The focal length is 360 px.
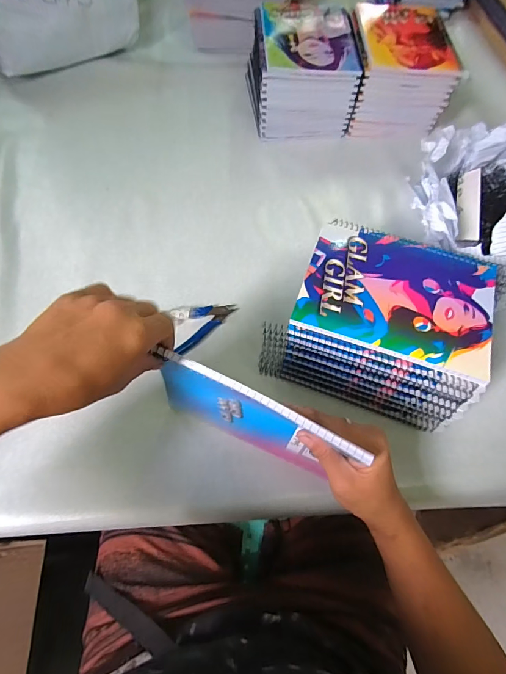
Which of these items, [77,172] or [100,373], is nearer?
[100,373]

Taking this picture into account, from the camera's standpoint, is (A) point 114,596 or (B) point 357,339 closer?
(B) point 357,339

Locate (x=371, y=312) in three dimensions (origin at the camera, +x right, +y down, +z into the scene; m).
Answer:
(0.121, -0.025, 0.366)

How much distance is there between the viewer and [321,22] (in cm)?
59.9

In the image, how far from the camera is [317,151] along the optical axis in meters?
0.649

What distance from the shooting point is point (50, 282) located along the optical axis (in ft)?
1.612

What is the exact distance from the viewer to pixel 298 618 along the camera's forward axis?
1.363 ft

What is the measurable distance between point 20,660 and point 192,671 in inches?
15.07

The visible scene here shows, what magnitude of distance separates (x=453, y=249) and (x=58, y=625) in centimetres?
96.8

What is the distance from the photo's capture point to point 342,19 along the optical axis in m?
0.613

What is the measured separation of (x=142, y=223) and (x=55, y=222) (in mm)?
124

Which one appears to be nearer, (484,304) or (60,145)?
(484,304)

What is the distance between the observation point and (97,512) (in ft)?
1.224

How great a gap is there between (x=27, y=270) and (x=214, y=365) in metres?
0.292

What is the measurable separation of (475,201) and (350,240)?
262mm

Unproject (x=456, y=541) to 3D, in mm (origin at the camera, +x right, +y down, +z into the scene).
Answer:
(498, 500, 873)

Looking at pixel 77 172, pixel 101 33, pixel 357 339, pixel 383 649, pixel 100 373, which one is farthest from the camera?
pixel 101 33

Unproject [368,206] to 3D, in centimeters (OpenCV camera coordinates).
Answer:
(18.7, -21.1, 58.1)

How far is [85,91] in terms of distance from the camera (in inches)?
26.92

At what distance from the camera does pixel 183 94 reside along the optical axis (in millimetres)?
687

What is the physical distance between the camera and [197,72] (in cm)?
71.8

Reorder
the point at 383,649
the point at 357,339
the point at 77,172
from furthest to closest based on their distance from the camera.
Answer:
the point at 77,172 > the point at 383,649 > the point at 357,339

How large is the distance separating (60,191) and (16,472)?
41.1cm
